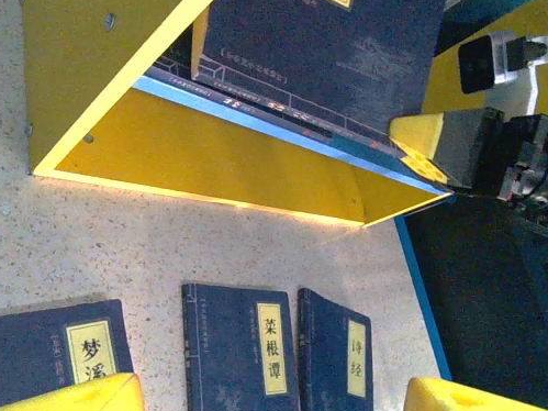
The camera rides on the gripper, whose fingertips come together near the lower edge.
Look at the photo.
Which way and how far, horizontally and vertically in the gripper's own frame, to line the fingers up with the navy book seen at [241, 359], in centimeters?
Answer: Aligning the claw with the navy book seen at [241, 359] in gripper coordinates takes 3.1 centimeters to the left and 21.5 centimeters down.
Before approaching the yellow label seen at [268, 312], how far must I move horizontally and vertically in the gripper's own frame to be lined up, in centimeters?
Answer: Move 0.5 centimeters to the left and 20.1 centimeters down.
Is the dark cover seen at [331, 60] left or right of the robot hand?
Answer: Right for the dark cover seen at [331, 60].
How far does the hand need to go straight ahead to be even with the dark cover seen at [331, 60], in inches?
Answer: Estimated 9.9 inches.
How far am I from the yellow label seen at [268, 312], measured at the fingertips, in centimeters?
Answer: My estimate: 36.3 centimeters.
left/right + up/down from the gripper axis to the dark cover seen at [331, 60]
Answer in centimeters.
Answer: To center the dark cover seen at [331, 60] on the tool axis, the gripper moves 3.8 centimeters to the right and 5.0 centimeters up.
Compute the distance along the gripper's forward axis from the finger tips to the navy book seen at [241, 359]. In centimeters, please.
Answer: 24.6 centimeters forward.
